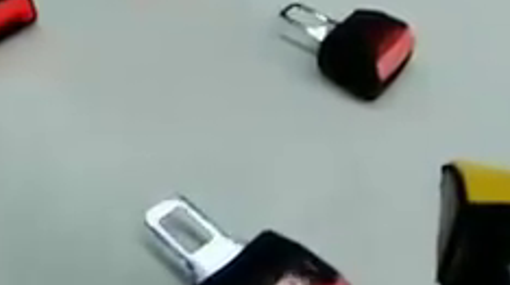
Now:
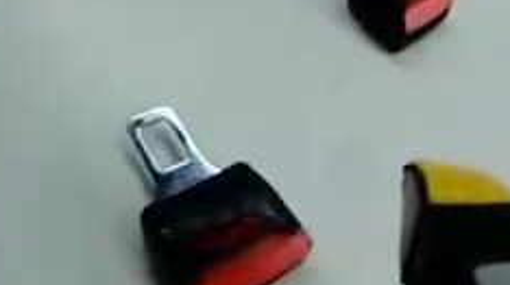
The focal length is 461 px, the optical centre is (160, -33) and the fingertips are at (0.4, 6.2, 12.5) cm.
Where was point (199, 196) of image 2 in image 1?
[238, 271]
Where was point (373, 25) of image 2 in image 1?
[346, 80]
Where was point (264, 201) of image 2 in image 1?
[304, 259]
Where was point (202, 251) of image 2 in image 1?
out of view
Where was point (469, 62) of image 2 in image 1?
[442, 98]
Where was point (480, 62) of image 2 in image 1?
[452, 95]
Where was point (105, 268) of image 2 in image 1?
out of view
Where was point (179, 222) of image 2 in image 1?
out of view
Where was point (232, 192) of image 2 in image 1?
[270, 260]
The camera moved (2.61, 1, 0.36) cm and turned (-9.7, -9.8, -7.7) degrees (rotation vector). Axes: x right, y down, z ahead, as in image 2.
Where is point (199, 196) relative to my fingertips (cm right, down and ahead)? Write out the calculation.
In image 1: (238, 271)
Lens distortion: large, but it has little effect on this depth
With the camera's turn undone = (238, 271) rotated by (9.7, 9.8, 7.7) degrees = (276, 190)
Disparity in x = 276 - 199 = 77 px
Pixels from centre = 276 - 160 = 116 px
Depth = (focal length × move right - pixels from centre × move ahead) / disparity = (461 × 2.61 - 116 × 0.36) / 77 = (1203.21 - 41.76) / 77 = 1161.45 / 77 = 15.1 cm
Right of the camera ≈ 1.4 cm
Down from the camera ≈ 8.3 cm
Offset = (right, down, depth) - fingertips = (1.4, 8.3, 15.1) - (0.4, 6.2, 12.5) = (1.0, 2.1, 2.6) cm
Between the fingers? no
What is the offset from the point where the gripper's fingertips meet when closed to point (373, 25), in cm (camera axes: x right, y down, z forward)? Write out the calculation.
In image 1: (346, 80)
Lens distortion: large, but it has little effect on this depth
With the camera's turn undone = (346, 80) rotated by (9.7, 9.8, 7.7) degrees = (424, 36)
Disparity in x = 424 - 373 = 51 px
Pixels from centre = 424 - 160 = 264 px
Depth = (focal length × move right - pixels from centre × move ahead) / disparity = (461 × 2.61 - 264 × 0.36) / 51 = (1203.21 - 95.04) / 51 = 1108.17 / 51 = 21.7 cm
Right of the camera ≈ 11.0 cm
Down from the camera ≈ 2.9 cm
Offset = (right, down, depth) - fingertips = (11.0, 2.9, 21.7) - (0.4, 6.2, 12.5) = (10.6, -3.3, 9.2) cm
Between the fingers? no
